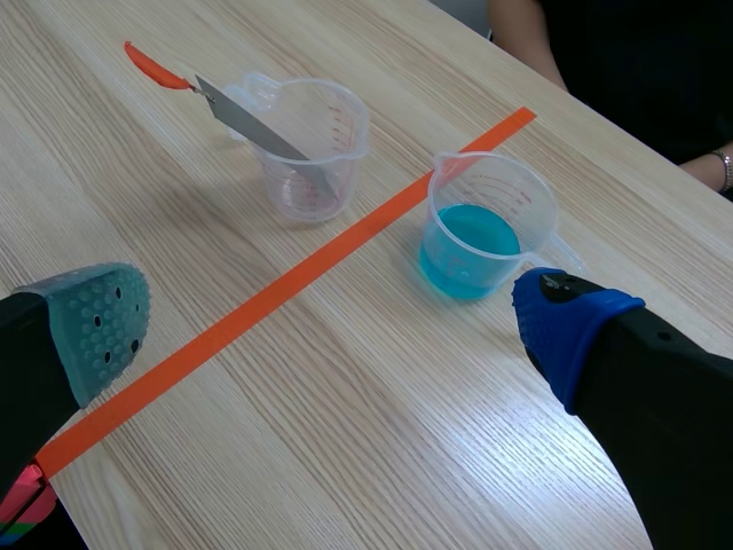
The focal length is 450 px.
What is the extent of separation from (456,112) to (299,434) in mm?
362

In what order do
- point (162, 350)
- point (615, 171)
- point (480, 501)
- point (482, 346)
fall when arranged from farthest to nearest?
1. point (615, 171)
2. point (482, 346)
3. point (162, 350)
4. point (480, 501)

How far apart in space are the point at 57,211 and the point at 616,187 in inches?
20.48

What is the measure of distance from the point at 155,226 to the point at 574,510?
0.385m

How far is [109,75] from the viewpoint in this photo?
0.457m

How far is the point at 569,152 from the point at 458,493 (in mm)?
357

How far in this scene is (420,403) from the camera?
1.067 feet

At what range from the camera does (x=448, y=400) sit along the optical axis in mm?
328

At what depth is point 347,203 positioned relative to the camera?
38.5 cm

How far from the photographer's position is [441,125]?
1.543ft

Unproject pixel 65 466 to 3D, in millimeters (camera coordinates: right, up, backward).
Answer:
(-196, -124, -282)

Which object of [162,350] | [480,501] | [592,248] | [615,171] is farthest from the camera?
[615,171]

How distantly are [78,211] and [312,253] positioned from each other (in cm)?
20.1

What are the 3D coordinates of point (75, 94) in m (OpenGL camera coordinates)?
(-0.296, 0.177, -0.439)

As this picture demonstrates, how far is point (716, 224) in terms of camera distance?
441 mm

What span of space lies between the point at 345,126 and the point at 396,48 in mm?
215

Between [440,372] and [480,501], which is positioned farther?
[440,372]

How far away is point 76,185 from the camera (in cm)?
38.7

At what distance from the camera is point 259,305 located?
35.0cm

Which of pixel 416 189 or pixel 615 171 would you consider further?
pixel 615 171

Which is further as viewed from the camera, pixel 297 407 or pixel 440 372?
pixel 440 372

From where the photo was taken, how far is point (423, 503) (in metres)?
0.293

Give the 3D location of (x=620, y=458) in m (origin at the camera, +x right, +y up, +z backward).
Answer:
(0.045, -0.034, -0.082)
